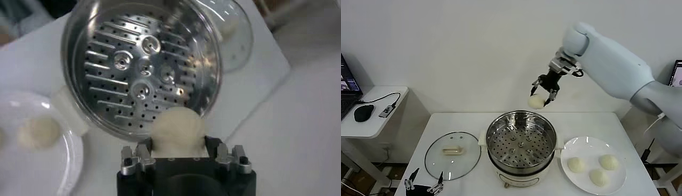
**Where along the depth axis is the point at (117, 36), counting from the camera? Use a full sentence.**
The depth of the point at (117, 36) is 36.7 centimetres.

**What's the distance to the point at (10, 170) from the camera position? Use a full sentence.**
The distance between the lens and the point at (10, 170) is 40.8 centimetres.

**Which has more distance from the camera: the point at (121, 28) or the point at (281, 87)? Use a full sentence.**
Of the point at (281, 87) and the point at (121, 28), the one sitting further away is the point at (281, 87).

